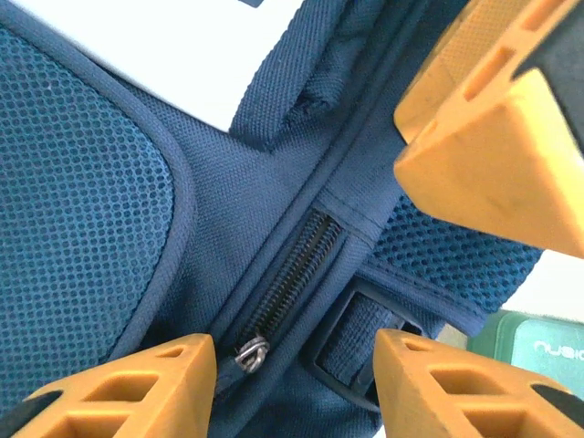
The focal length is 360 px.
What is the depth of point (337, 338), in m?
0.11
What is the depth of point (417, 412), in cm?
6.3
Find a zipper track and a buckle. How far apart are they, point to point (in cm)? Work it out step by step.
Zipper track: pixel (319, 234), depth ≈ 10.4 cm
Buckle: pixel (359, 392), depth ≈ 10.2 cm
Gap across the image ≈ 4.7 cm
Depth gap = 10.4 − 10.2 = 0.2 cm
Total distance = √(gap across the image² + depth gap²) = √(4.7² + 0.2²) = 4.7 cm
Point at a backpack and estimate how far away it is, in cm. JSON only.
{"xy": [265, 232], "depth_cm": 10.3}
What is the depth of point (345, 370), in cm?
10.4
